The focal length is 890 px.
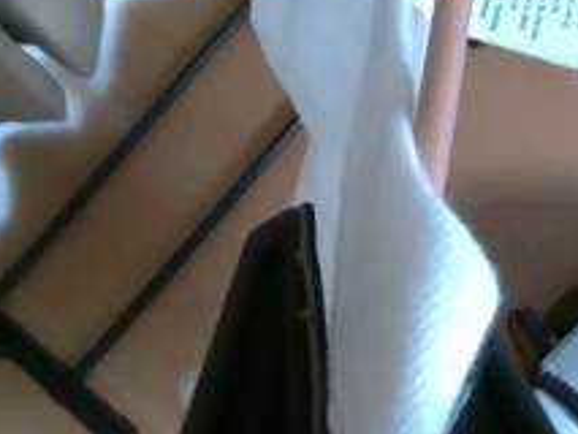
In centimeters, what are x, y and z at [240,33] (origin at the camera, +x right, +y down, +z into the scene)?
(-7.0, -25.3, 123.7)

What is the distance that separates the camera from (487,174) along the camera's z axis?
3.886 ft

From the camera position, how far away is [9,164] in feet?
4.035

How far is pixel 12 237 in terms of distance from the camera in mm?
1215

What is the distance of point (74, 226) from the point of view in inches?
47.84

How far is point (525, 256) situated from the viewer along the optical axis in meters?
1.165

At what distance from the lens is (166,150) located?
1.220m

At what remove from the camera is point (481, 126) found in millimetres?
1195

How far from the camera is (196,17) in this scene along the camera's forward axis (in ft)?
4.075

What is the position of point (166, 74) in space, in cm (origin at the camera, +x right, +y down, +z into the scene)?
(-17.2, -19.7, 123.3)

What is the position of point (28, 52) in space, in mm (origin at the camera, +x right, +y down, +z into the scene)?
(-318, -198, 1072)

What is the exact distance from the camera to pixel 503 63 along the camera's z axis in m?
1.211
